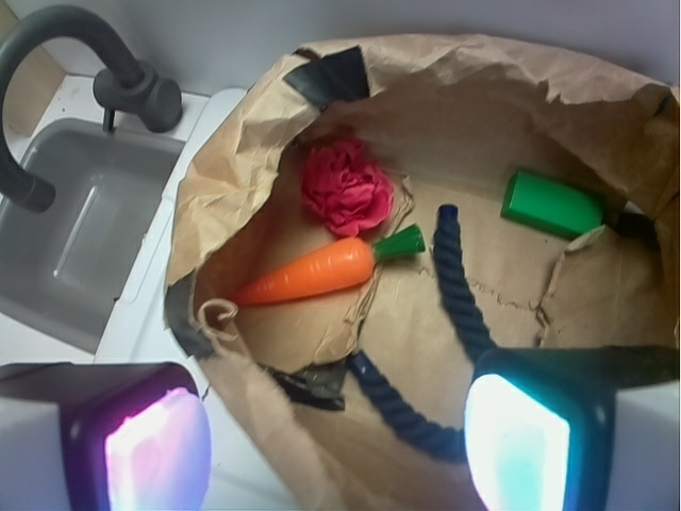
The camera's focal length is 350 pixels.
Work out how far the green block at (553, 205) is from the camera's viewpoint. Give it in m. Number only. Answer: 0.218
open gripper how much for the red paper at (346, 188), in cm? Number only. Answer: 5.3
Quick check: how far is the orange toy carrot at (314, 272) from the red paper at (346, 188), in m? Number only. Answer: 0.052
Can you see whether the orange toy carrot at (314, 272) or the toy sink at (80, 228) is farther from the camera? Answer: toy sink
